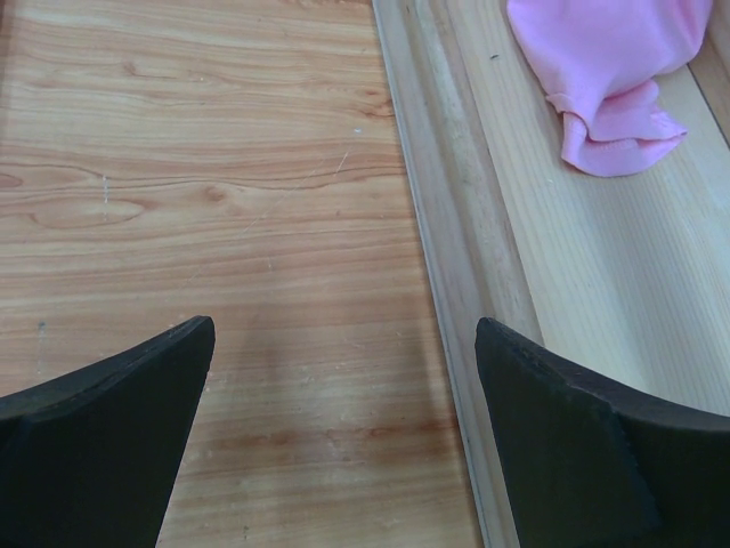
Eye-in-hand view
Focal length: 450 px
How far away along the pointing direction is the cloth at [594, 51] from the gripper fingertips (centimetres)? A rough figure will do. 18cm
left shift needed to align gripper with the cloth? nope
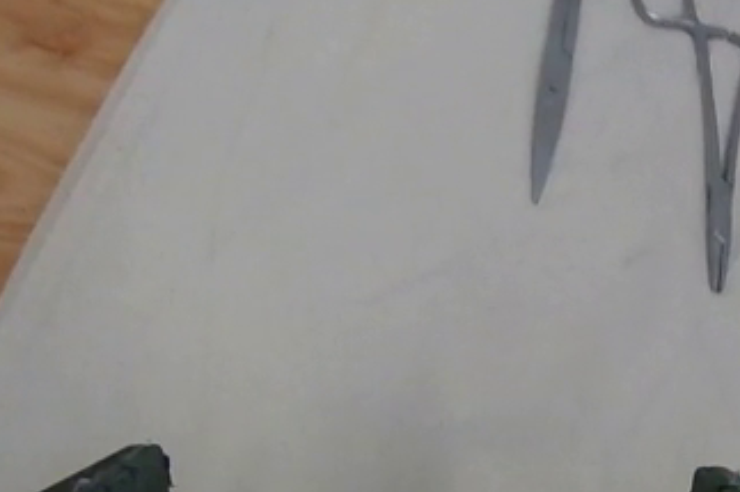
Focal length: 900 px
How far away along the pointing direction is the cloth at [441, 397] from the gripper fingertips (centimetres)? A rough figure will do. 8cm
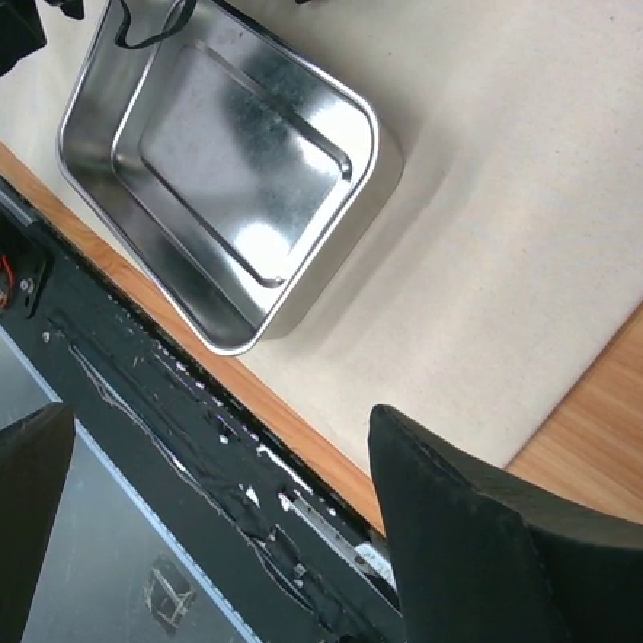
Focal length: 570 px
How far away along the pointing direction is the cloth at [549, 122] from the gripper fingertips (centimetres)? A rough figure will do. 16cm
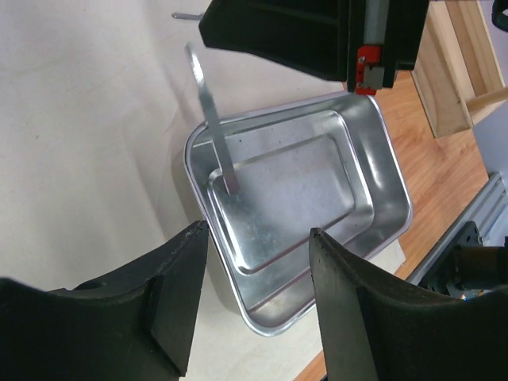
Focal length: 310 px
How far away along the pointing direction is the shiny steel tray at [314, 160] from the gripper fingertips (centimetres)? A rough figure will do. 16cm
